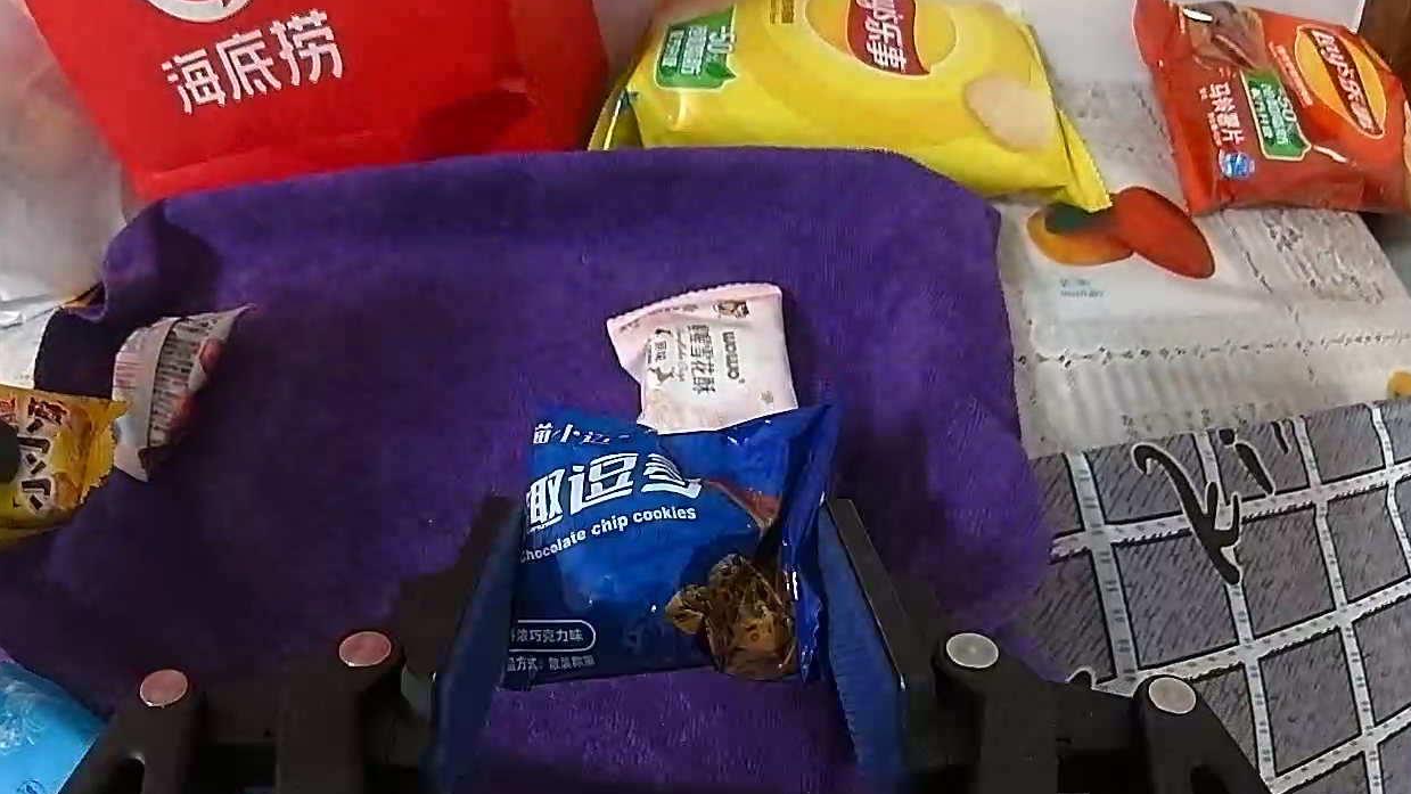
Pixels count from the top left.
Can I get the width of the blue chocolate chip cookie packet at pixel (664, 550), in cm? 4.6 centimeters
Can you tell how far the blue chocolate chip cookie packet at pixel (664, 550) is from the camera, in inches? Close to 4.1 inches.
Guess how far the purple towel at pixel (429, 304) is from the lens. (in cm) It's 23.5 centimeters away.
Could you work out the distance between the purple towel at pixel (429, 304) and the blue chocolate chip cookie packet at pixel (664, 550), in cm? Looks like 16.0 centimeters.
